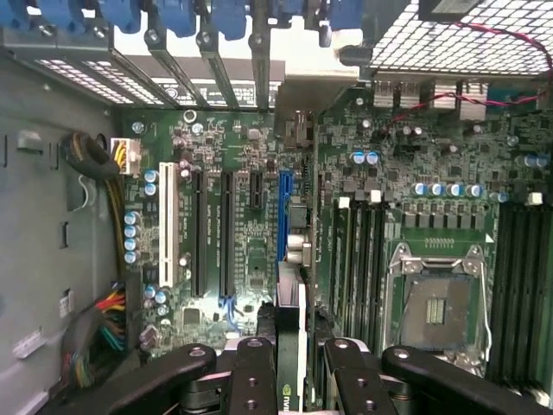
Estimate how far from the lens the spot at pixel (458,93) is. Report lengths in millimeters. 216 mm
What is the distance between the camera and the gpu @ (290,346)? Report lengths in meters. 0.126 m
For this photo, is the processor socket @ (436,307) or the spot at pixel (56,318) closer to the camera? the spot at pixel (56,318)
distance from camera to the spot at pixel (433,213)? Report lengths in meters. 0.249 m
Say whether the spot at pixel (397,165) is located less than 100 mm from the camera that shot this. no
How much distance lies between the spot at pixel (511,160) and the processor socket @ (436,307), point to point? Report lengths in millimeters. 122 mm
